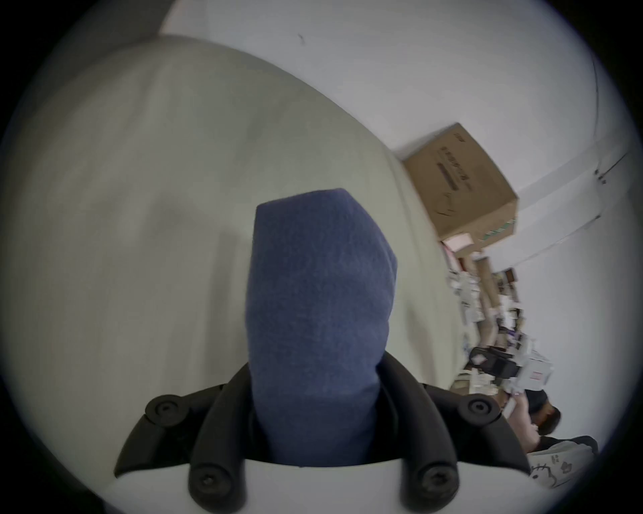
Input: From the camera, how far is the spot at (228, 284)? Reply in plain English.
Output: About 164 mm.
Input: From this vantage point, how far off is the spot at (398, 298)? Reply in plain English.
Output: About 350 mm from the camera.
Input: The spot at (212, 204): more than 90 mm from the lens or not? Reply YES or NO.
Output: YES.
Input: Distance of the spot at (247, 120) from the lens? Reply in plain English.
Output: Estimated at 266 mm.
Input: From the camera, how far is the spot at (176, 369)? Reply in plain English.
Output: Its depth is about 106 mm.
Input: In this picture, how far from the camera is the spot at (203, 301)? Reply in plain English.
Output: 143 mm or so.
Input: In this picture, how far from the camera is the spot at (260, 191)? Reply in plain English.
Output: About 230 mm.
